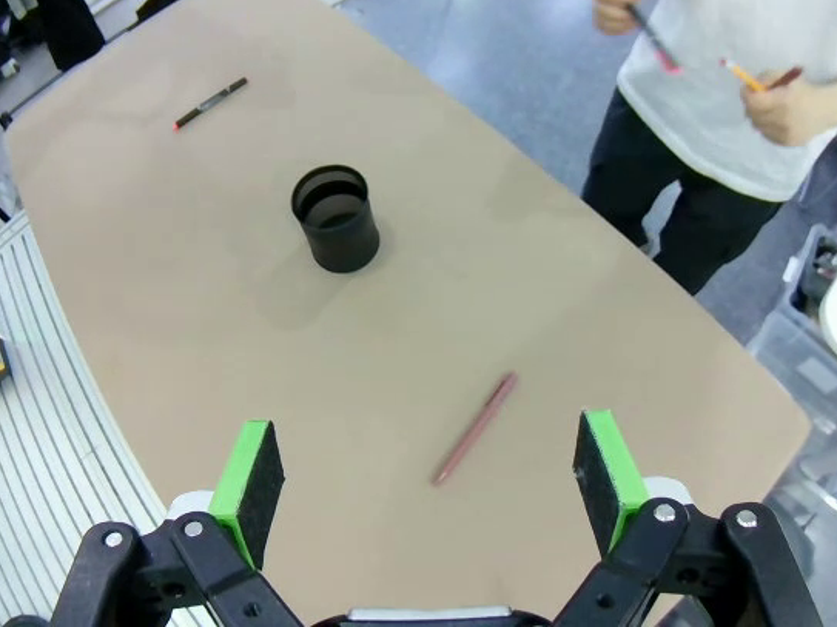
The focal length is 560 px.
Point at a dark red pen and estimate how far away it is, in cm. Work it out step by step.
Location: (478, 427)
Edges: (435, 486), (513, 374)
Span in the image = √((513 − 435)² + (486 − 374)²) = 136 px
Actual span ≈ 14.0 cm
Depth = focal length × actual span ÷ span in the image = 560 × 14.0 ÷ 136 = 57.6 cm
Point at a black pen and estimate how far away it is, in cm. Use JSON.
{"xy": [211, 103], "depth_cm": 77.5}
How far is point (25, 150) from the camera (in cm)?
77.9
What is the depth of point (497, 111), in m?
1.980
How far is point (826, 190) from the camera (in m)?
1.703
